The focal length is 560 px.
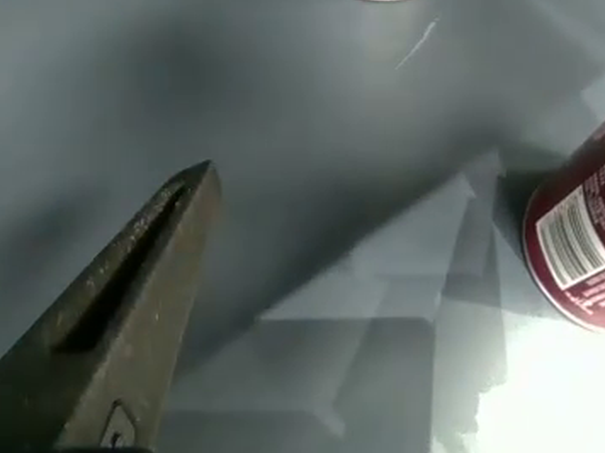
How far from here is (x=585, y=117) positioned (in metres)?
0.202

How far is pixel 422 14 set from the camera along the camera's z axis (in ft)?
0.706

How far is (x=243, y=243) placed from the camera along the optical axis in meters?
0.180

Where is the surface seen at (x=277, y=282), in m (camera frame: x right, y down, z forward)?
(-0.007, 0.017, 0.176)

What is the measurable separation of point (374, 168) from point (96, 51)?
0.344 ft

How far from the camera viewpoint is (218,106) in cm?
19.7

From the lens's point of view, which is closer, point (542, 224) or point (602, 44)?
point (542, 224)

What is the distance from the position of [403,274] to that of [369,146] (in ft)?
0.154

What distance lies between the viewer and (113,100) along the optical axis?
0.645 feet

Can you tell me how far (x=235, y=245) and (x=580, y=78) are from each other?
0.496ft

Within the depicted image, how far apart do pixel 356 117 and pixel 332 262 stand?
0.178ft

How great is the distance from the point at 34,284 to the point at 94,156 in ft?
0.142

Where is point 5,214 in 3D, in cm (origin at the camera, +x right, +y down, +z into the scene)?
(-8.8, -0.4, 18.3)

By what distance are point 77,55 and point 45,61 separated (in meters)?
0.010

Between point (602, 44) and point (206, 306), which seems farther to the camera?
point (602, 44)

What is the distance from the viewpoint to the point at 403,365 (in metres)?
0.167

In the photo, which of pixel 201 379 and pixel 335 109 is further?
pixel 335 109

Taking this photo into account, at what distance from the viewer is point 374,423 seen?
161 millimetres

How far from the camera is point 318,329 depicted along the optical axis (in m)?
0.171

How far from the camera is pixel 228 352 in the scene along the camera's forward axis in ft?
0.552

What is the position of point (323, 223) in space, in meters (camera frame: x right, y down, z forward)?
(0.008, -0.001, 0.183)
